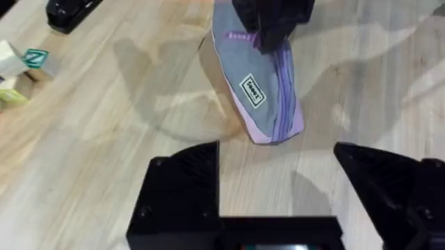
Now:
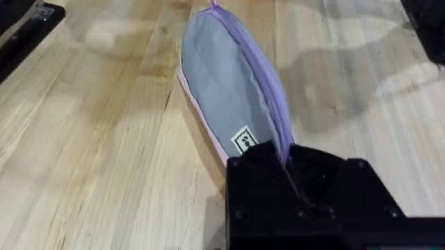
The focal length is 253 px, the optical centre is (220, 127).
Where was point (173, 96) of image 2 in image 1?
[205, 42]
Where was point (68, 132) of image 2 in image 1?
[127, 57]
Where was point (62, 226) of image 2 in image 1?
[117, 116]
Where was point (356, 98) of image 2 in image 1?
[360, 66]
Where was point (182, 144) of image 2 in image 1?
[205, 78]
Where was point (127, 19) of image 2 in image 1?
out of view
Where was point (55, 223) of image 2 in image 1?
[113, 114]
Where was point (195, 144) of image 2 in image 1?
[214, 80]
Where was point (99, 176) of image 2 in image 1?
[143, 90]
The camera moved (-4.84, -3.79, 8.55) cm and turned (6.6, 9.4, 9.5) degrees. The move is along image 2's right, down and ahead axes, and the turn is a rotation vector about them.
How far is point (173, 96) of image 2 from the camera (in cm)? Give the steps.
Match in image 1: (205, 42)
Lens distortion: small
With the camera's turn undone = (205, 42) rotated by (-6.6, -9.4, -9.5) degrees = (152, 78)
Parallax in x = 152 − 173 = -21 px
Pixels from centre = 152 − 220 = -68 px
Depth = (focal length × move right − pixels from centre × move ahead) ÷ parallax = (253 × (-4.84) − (-68) × 8.55) ÷ (-21) = (-1224.52 − (-581.4)) ÷ (-21) = -643.12 ÷ (-21) = 30.6 cm
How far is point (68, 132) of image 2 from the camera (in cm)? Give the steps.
Match in image 1: (127, 57)
Lens distortion: small
With the camera's turn undone = (127, 57) rotated by (-6.6, -9.4, -9.5) degrees = (70, 104)
Parallax in y = 104 − 132 = -28 px
Pixels from centre = 104 − 127 = -23 px
Depth = (focal length × move down − pixels from centre × move ahead) ÷ parallax = (253 × (-3.79) − (-23) × 8.55) ÷ (-28) = (-958.87 − (-196.65)) ÷ (-28) = -762.22 ÷ (-28) = 27.2 cm
